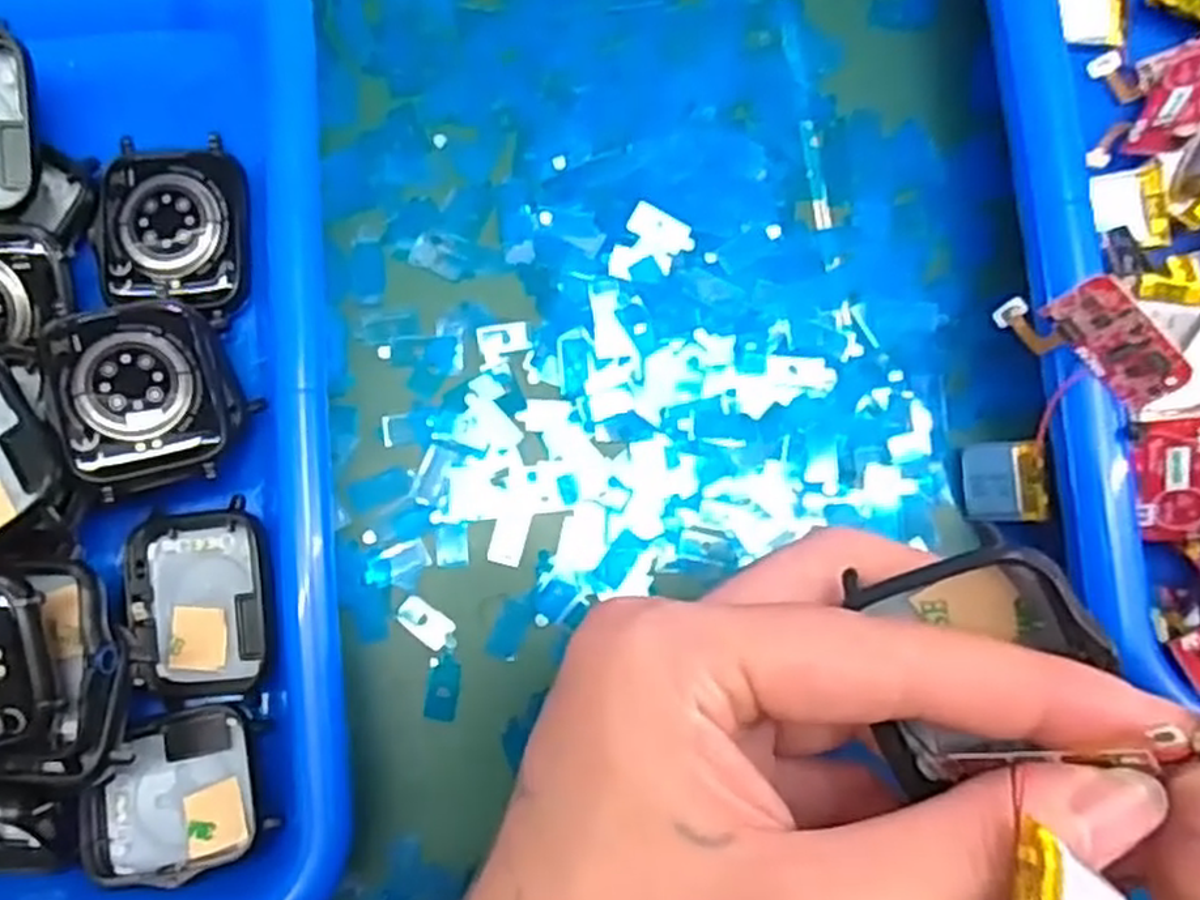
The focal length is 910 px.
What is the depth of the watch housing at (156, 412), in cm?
20.8
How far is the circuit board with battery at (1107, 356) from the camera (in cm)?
20.7
